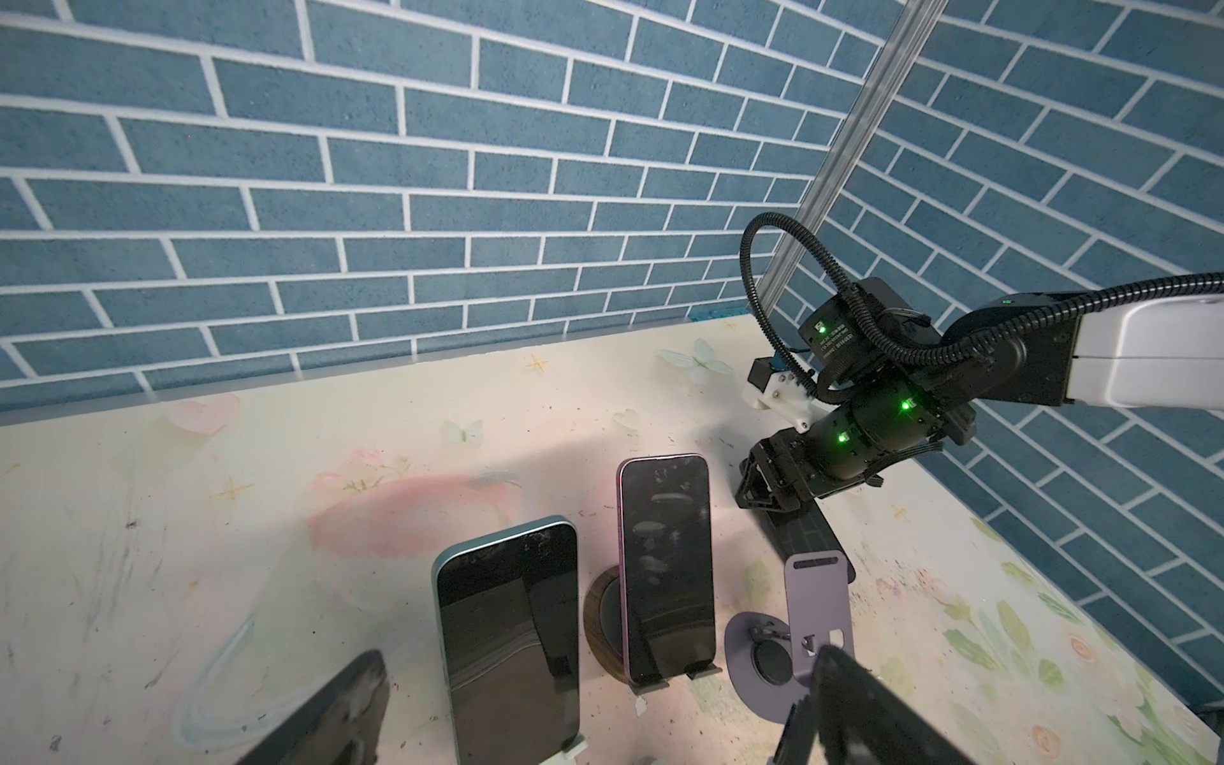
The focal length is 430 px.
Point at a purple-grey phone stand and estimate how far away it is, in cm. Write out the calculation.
Location: (771, 649)
Endpoints: (738, 695), (847, 578)
Size in the image = √((847 − 738)² + (695 − 578)²) = 160 px
Real size ≈ 12.5 cm
Depth = focal length × real size ÷ size in the image = 430 × 12.5 ÷ 160 = 33.6 cm
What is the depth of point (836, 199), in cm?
68.2
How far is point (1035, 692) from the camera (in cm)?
42.3
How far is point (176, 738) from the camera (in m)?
0.25
